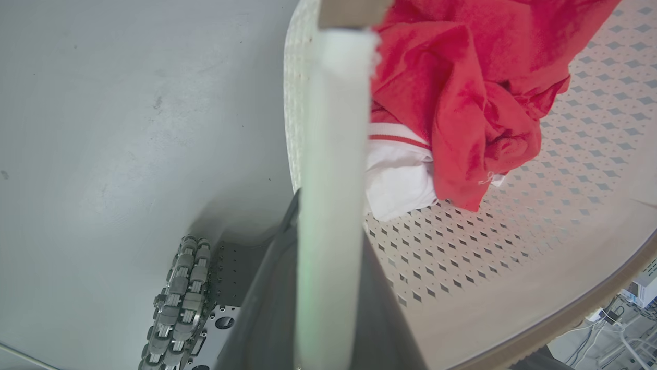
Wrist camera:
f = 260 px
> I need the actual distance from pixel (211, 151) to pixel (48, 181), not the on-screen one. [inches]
9.6 in
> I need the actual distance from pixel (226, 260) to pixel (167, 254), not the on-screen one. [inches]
5.2 in
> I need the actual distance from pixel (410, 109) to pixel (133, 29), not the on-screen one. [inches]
14.5 in
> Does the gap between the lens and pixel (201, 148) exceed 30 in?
nope
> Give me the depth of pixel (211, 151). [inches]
16.1 in
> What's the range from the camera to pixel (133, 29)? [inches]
12.3 in
